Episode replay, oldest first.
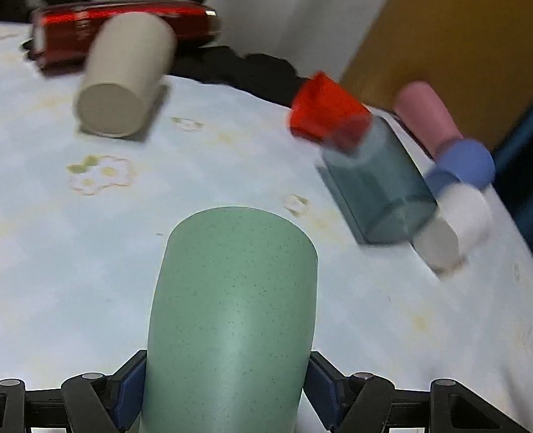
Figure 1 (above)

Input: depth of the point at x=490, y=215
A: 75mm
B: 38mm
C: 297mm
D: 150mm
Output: C: 297mm
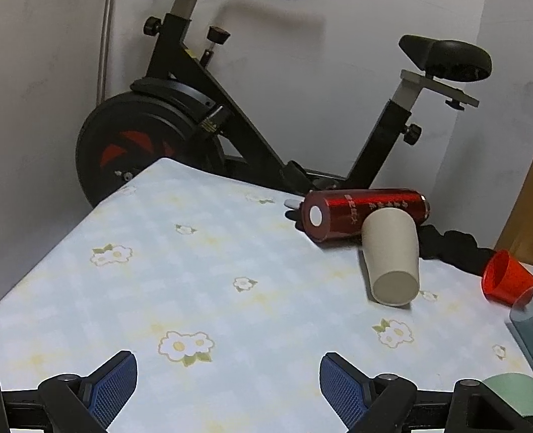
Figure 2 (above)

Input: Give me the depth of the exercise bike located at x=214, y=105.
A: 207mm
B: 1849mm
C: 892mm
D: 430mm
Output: C: 892mm
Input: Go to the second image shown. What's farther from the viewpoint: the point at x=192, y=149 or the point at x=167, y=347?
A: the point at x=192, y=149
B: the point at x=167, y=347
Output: A: the point at x=192, y=149
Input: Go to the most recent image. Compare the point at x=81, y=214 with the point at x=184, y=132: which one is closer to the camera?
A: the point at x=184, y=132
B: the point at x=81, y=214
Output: A: the point at x=184, y=132
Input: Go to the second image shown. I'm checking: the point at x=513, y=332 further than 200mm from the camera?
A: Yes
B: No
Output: A: Yes
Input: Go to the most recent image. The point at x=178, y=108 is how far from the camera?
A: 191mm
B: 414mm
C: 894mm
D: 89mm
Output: C: 894mm
